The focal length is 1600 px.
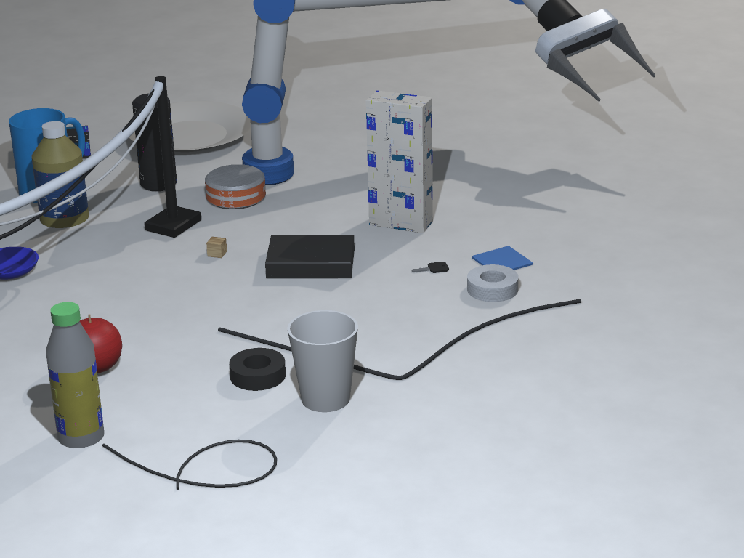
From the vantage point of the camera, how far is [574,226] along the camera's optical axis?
218.2 centimetres

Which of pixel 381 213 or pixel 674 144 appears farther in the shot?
pixel 674 144

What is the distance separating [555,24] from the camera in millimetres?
2312

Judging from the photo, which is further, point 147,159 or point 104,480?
point 147,159

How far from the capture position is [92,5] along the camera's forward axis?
3076 mm

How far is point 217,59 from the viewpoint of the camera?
2.793m

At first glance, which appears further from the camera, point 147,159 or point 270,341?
point 147,159

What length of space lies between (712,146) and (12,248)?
40.97 inches

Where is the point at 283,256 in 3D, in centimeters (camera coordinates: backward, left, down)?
(-207.0, 11.4, -2.9)

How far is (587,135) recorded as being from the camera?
246.0cm

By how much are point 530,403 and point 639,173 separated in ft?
2.137

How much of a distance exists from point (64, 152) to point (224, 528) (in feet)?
2.502

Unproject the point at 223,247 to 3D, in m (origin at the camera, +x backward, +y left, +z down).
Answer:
(-2.124, 0.197, -0.042)

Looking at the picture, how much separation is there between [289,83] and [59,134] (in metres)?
0.601

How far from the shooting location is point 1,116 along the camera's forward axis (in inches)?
101.68

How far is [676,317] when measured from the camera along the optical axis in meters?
1.955

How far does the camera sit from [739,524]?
1586mm

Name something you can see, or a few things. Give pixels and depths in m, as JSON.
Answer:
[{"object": "cube", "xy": [216, 247], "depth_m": 2.116}, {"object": "box", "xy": [310, 256], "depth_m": 2.069}]
